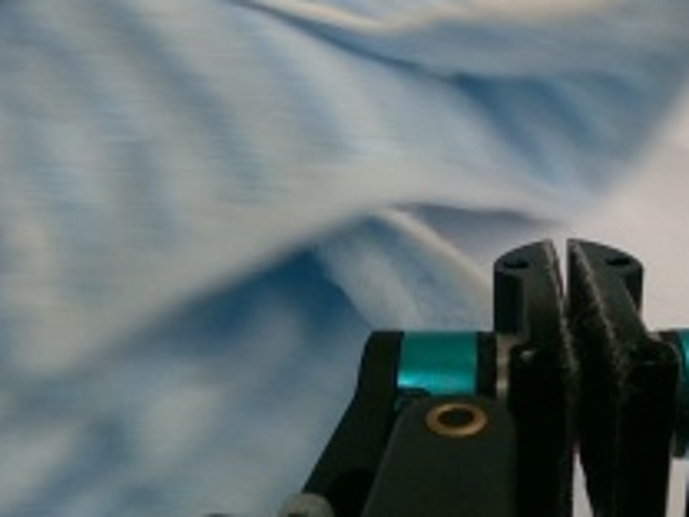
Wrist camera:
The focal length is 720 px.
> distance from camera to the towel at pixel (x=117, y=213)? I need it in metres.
I'd say 0.201 m.
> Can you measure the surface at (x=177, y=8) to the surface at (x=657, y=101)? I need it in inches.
About 6.2 in.
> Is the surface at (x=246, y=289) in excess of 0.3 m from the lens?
No.
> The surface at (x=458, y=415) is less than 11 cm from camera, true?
Yes.
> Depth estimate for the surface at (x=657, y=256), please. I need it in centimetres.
Estimated at 19.4 cm.
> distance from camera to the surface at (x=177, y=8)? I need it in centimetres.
Maybe 24.2 cm.
